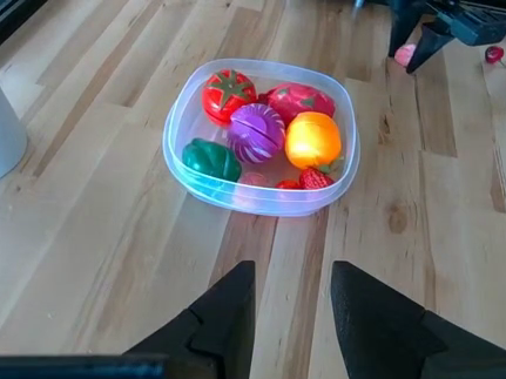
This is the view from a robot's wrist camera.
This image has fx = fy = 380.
If a scanner bar swept this photo starting at its right side, which would it pass over sooner, the strawberry at (314, 180) or the green pepper at (209, 157)? Return JSON.
Answer:
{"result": "the strawberry"}
Sweeping the green pepper at (209, 157) closer to the strawberry at (314, 180): fingers go on which side of the green pepper at (209, 157), right or left, in the camera view? Return JSON.
Answer:
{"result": "left"}
